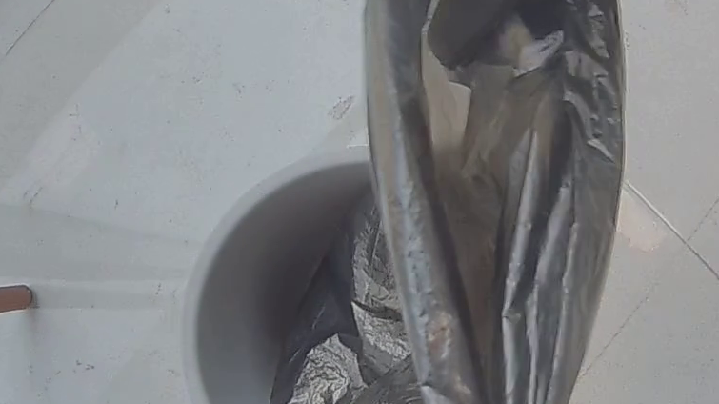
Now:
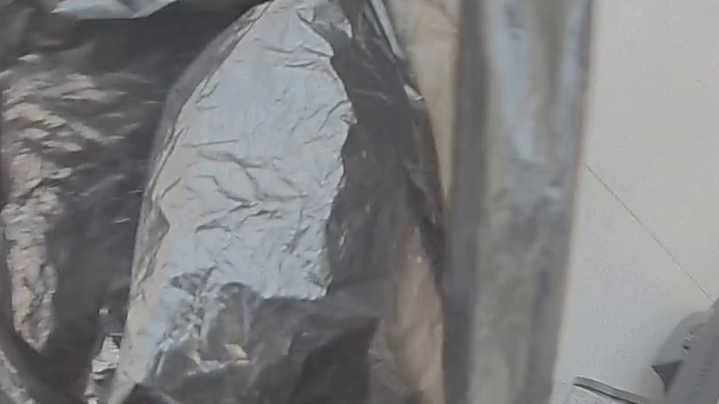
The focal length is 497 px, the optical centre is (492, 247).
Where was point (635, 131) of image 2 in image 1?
out of view
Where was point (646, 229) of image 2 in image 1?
out of view
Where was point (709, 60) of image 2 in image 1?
out of view
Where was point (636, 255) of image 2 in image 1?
out of view
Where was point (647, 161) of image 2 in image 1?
out of view
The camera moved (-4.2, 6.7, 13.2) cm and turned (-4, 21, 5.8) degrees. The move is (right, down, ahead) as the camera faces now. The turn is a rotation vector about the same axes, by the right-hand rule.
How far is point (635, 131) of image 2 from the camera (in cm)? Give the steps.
Match in image 1: out of view, so can't triangulate
Depth: about 55.9 cm
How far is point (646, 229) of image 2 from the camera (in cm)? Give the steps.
Match in image 1: out of view, so can't triangulate
Depth: about 56.2 cm
